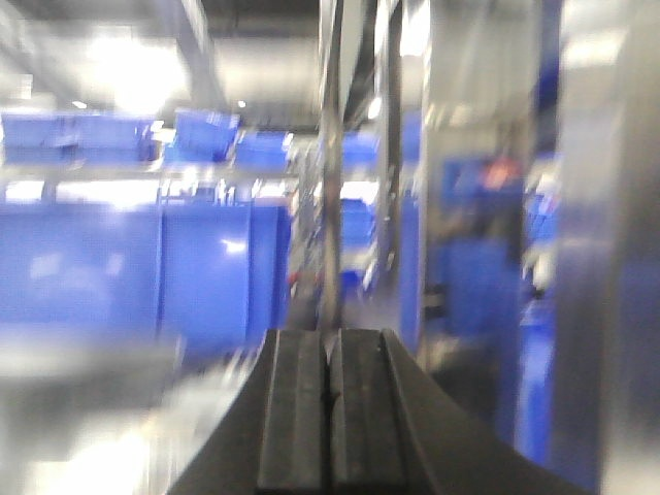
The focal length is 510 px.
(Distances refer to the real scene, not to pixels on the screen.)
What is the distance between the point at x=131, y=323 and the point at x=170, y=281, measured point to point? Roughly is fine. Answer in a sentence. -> The vector from the point at x=131, y=323 to the point at x=170, y=281 has a length of 6 cm.
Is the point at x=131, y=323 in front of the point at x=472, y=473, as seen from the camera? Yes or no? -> no
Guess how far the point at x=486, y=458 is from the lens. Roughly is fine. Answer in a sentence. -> The point at x=486, y=458 is at a depth of 7 cm.
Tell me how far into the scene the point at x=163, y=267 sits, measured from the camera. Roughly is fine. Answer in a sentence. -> Relative to the camera, the point at x=163, y=267 sits at a depth of 58 cm.
